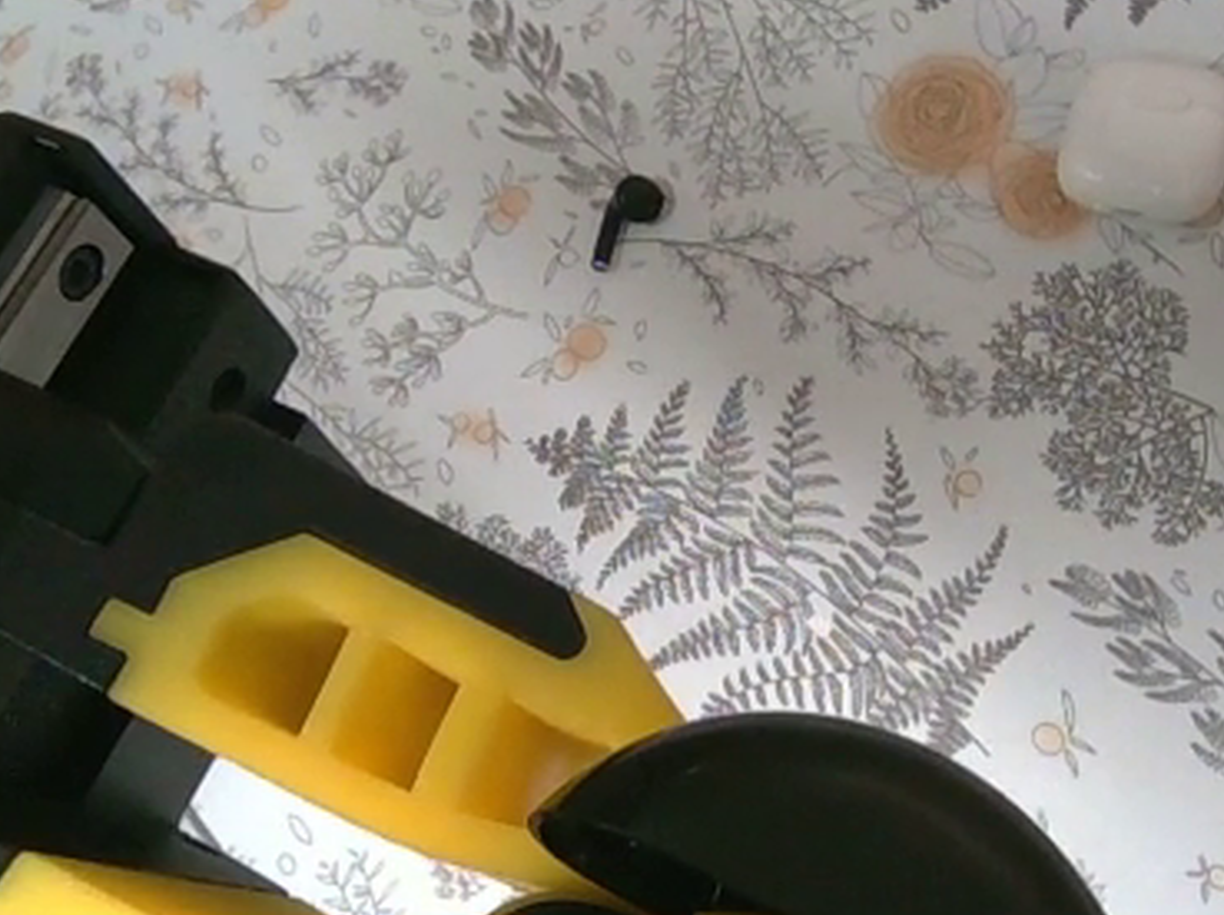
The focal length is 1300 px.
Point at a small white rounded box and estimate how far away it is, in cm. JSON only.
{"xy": [1152, 140], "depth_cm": 35.6}
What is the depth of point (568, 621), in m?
0.109
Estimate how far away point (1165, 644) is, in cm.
34.3
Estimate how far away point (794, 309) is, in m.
0.396
